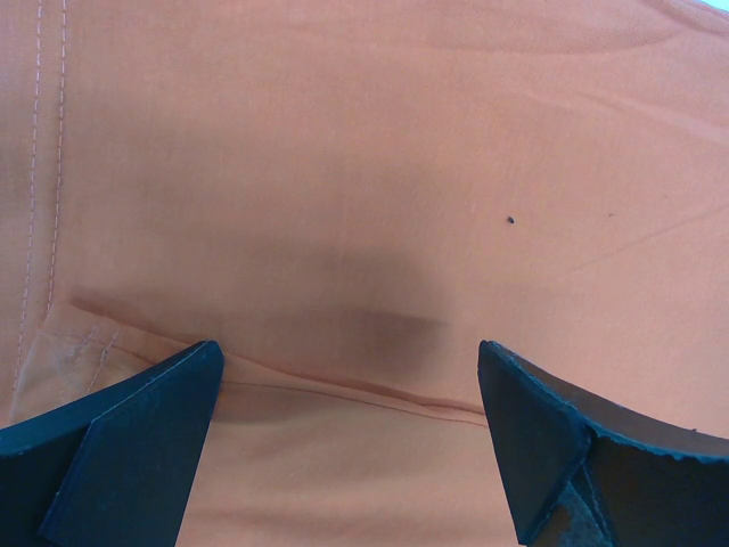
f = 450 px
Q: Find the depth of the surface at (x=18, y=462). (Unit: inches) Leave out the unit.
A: 2.5
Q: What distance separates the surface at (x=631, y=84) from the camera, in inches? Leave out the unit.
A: 6.4
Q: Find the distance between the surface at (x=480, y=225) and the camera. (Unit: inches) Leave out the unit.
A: 6.4
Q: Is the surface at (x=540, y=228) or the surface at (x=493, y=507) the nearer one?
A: surface at (x=540, y=228)
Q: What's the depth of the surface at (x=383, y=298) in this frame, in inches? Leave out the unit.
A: 6.4
